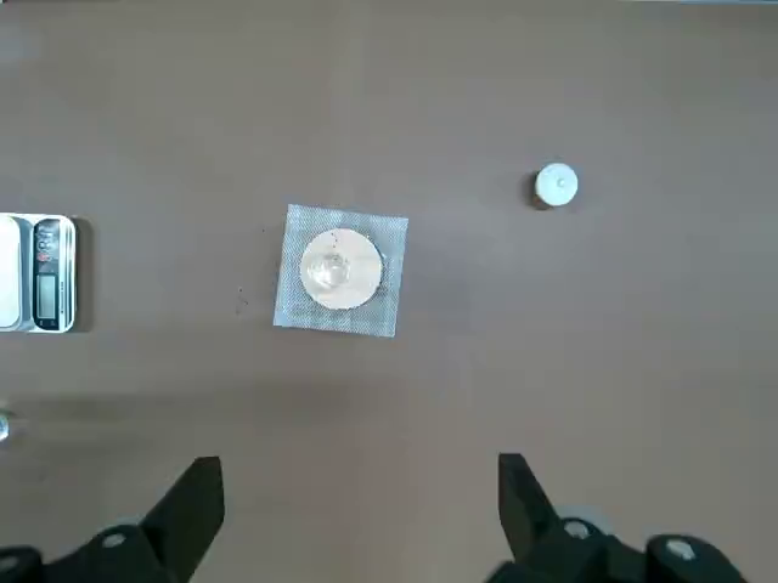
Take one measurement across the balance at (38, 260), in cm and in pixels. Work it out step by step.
Physical span ~ 14.5 cm
Endpoints: (38, 215), (38, 332)
Span in the image = 332 - 215 = 117 px
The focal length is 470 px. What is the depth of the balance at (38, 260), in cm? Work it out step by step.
Distance = focal length * physical span / span in the image = 470 * 14.5 / 117 = 58.2 cm
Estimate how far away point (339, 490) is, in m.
0.622
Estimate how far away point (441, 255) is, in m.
0.609
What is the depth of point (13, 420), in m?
0.615
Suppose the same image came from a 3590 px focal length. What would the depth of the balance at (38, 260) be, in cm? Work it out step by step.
Distance = focal length * physical span / span in the image = 3590 * 14.5 / 117 = 444.9 cm
